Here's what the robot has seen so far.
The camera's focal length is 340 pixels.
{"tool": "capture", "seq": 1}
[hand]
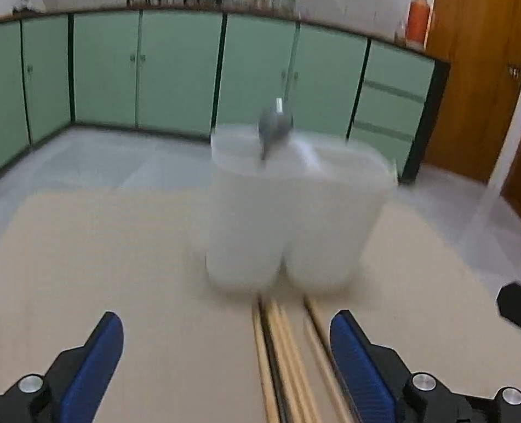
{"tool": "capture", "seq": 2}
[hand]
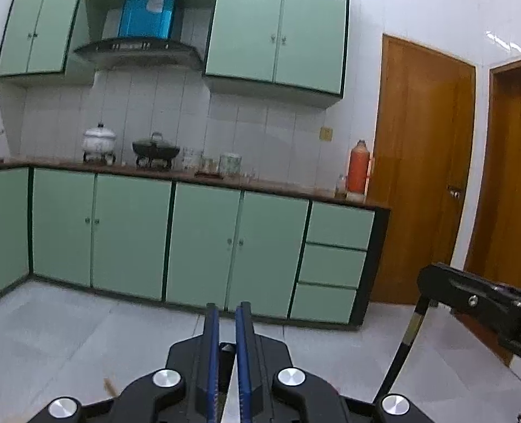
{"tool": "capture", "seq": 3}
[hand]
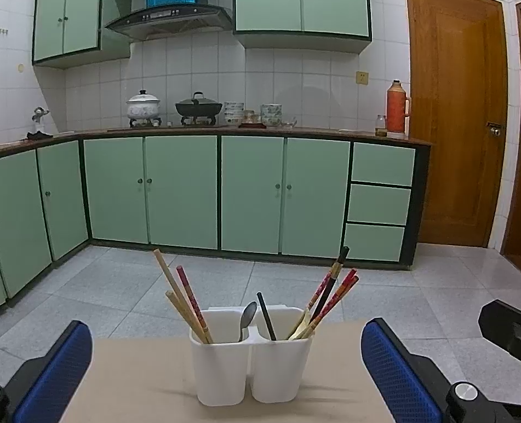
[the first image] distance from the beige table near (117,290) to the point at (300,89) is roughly 158.5 cm
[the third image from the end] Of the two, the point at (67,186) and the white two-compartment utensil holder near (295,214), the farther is the point at (67,186).
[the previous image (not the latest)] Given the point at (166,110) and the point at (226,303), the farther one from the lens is the point at (166,110).
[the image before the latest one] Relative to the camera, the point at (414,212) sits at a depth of 235.6 cm.
